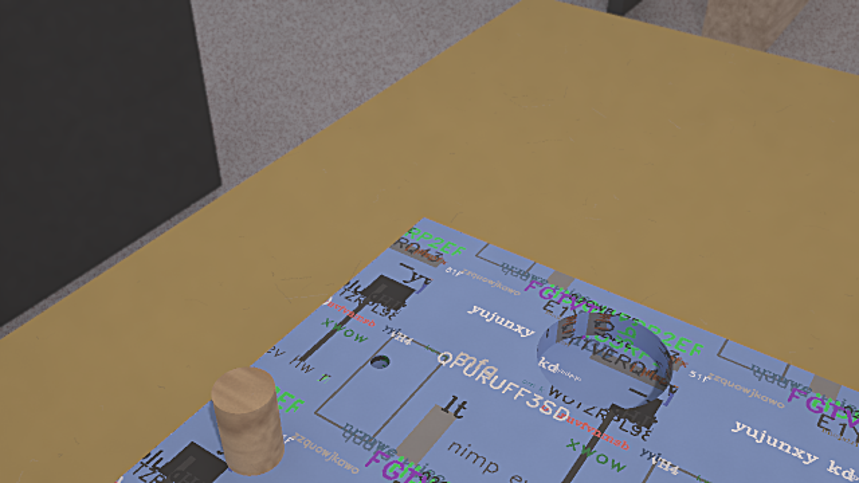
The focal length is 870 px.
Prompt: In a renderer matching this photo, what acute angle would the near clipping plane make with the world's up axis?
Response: 38 degrees.

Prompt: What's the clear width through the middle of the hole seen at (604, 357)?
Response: 0.045 metres.

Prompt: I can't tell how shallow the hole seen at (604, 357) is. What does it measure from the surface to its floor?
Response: 0.011 metres.

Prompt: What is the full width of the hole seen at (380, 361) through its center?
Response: 0.006 metres.

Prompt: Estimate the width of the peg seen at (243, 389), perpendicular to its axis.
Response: 0.017 metres.

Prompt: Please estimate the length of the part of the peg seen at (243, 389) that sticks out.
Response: 0.027 metres.

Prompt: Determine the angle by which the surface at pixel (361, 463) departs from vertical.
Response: 90 degrees.

